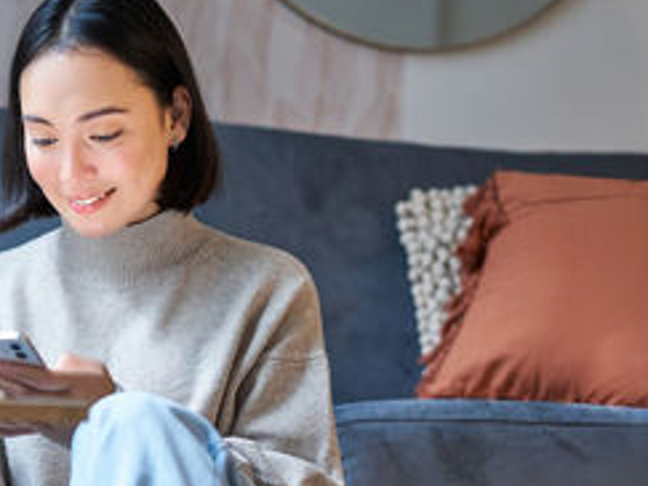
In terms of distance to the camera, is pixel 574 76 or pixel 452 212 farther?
pixel 574 76

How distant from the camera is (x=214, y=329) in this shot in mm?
1435

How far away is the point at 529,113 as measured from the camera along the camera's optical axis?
9.64 ft

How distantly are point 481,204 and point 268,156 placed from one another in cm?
32

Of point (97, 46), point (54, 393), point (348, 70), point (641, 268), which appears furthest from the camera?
point (348, 70)

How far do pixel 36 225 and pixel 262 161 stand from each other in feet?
1.11

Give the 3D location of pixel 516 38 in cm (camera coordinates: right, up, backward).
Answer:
(33, 35, -293)

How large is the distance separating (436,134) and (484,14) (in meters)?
0.22

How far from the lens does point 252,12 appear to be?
9.36 ft

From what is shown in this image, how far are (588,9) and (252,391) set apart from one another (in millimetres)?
1727

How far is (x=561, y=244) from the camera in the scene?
2.35 meters

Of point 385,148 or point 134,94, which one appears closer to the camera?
point 134,94

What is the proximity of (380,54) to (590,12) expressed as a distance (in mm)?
385

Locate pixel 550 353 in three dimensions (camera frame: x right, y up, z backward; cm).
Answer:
(30, -15, -225)

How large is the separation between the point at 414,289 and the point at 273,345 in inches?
41.4

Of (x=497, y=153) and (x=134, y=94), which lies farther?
(x=497, y=153)

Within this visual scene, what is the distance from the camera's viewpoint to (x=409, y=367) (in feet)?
7.98

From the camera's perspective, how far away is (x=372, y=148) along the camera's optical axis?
2.54 m

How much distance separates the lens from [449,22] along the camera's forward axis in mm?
2899

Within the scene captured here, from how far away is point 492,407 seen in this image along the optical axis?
1888 millimetres

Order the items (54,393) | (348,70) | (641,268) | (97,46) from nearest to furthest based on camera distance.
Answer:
(54,393) → (97,46) → (641,268) → (348,70)

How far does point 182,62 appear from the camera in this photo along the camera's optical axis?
148 centimetres

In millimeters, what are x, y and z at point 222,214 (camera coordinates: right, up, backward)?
(-144, 40, -2427)
